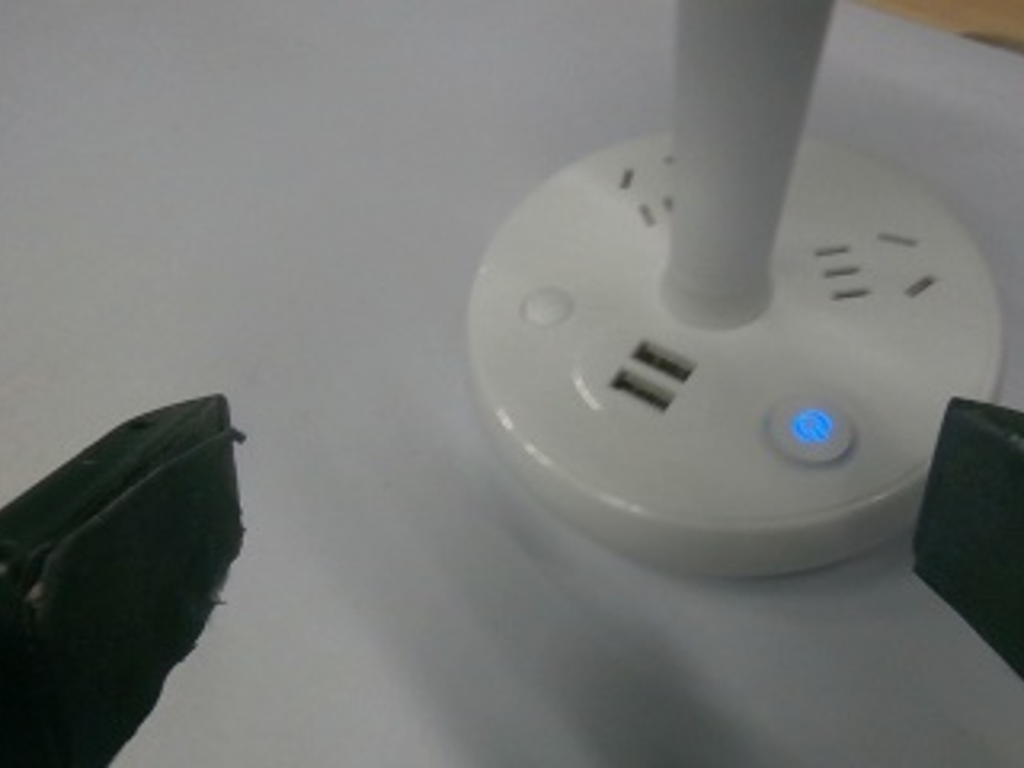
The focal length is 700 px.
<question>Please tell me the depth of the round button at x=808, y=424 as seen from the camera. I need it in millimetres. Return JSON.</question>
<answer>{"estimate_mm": 136}</answer>
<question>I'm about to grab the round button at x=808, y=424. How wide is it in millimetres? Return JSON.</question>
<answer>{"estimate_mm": 16}</answer>
